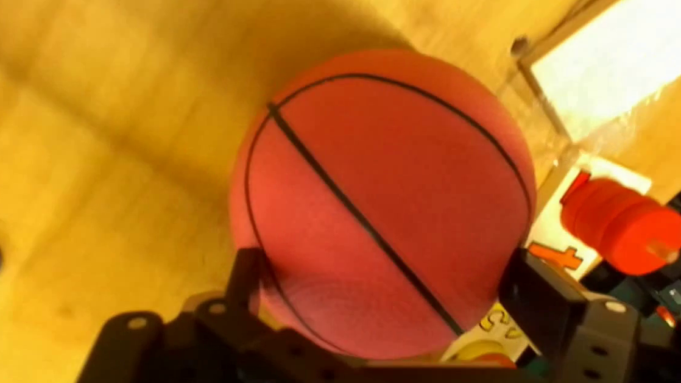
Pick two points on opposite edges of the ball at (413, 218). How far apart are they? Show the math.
True span ~ 9.6 cm
Opposite edges: (246, 137), (506, 263)
Apparent span = sqrt((506 - 246)**2 + (263 - 137)**2) = 289 px
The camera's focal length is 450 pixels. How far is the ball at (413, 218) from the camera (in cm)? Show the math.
Depth = focal length * true span / apparent span = 450 * 9.6 / 289 = 14.9 cm
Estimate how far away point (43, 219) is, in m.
0.231
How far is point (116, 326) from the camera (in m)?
0.105
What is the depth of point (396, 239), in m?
0.139
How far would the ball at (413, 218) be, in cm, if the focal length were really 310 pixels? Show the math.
Depth = focal length * true span / apparent span = 310 * 9.6 / 289 = 10.3 cm
